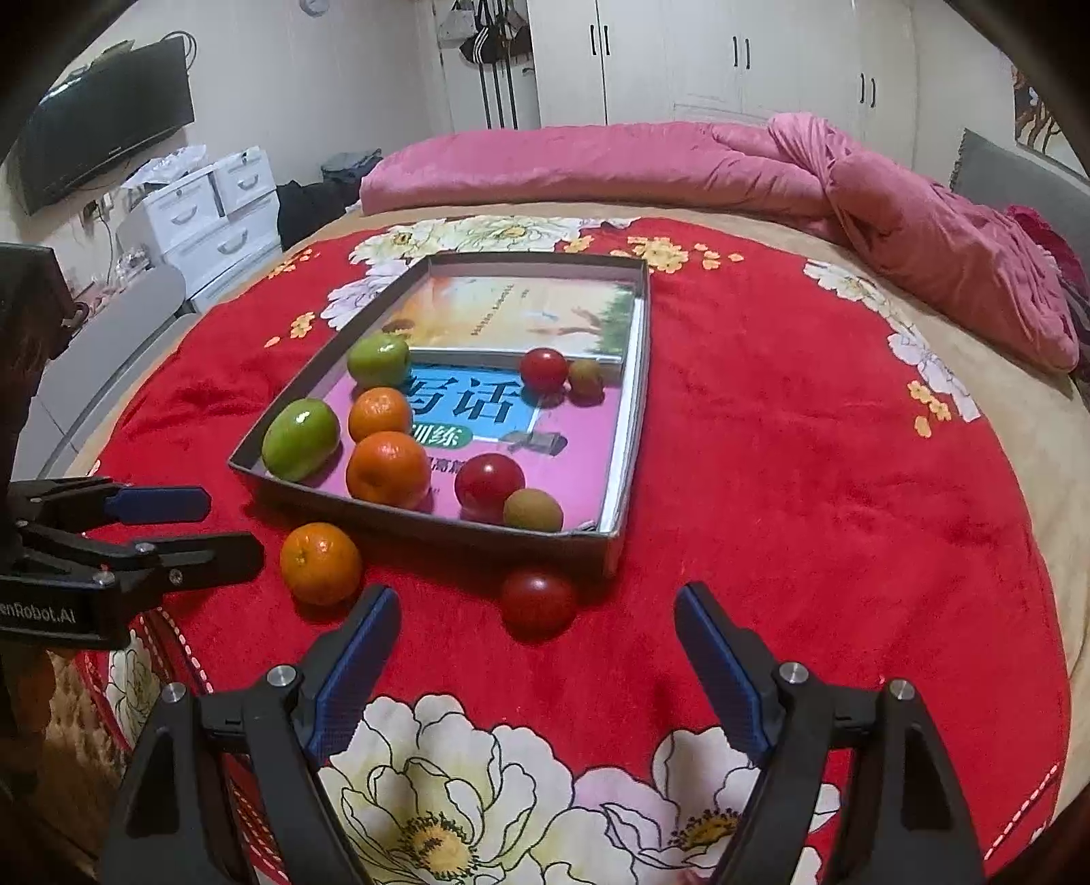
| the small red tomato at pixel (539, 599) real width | 33 millimetres |
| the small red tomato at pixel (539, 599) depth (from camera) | 161 millimetres |
